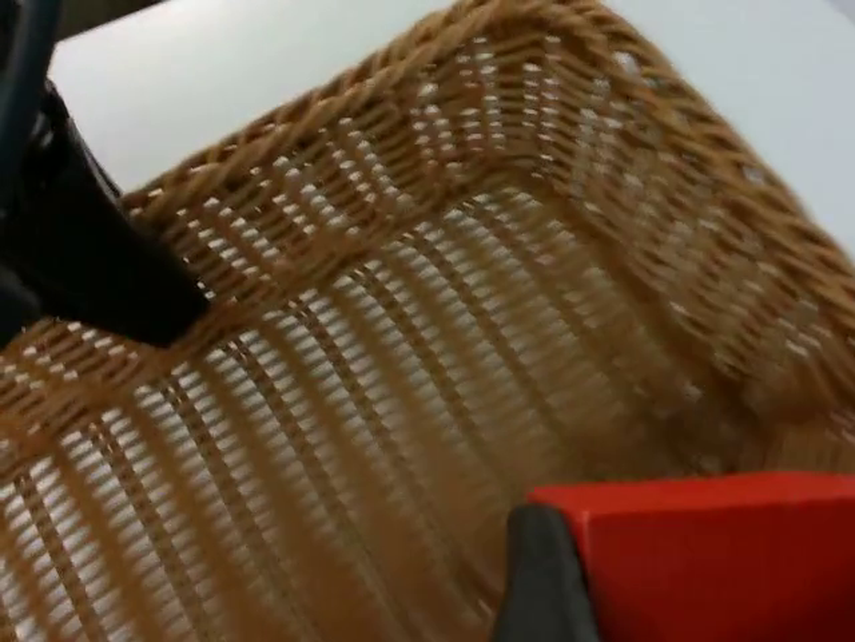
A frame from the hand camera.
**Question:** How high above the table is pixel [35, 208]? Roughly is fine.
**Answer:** 10 inches

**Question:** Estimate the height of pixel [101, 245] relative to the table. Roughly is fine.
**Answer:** 9 inches

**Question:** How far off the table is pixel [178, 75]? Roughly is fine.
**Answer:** 0 inches

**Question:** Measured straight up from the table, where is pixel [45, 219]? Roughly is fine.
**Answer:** 10 inches

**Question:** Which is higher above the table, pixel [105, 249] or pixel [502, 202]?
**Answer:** pixel [105, 249]

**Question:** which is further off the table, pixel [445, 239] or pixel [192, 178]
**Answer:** pixel [192, 178]

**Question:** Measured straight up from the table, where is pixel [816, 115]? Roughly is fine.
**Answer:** 0 inches

